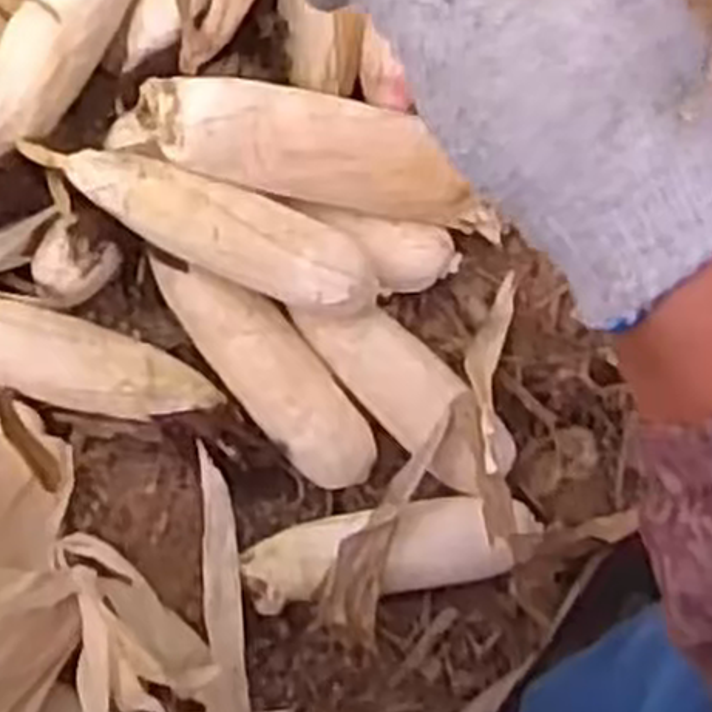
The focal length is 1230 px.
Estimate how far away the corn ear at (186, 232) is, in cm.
78.8
